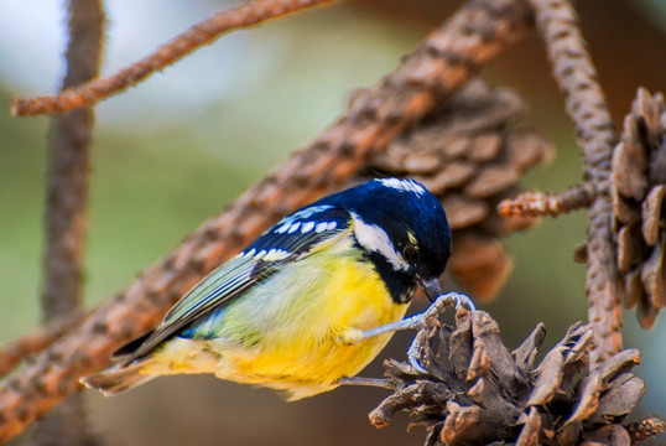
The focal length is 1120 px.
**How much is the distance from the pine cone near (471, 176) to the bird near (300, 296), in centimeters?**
5.2 centimeters

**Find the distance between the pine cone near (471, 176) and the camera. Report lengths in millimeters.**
Approximately 277 millimeters.

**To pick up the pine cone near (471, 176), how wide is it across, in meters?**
Roughly 0.049 meters.

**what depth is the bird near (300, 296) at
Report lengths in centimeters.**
Roughly 27.0 centimeters.

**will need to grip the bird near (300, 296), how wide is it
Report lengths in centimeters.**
Roughly 4.0 centimeters.

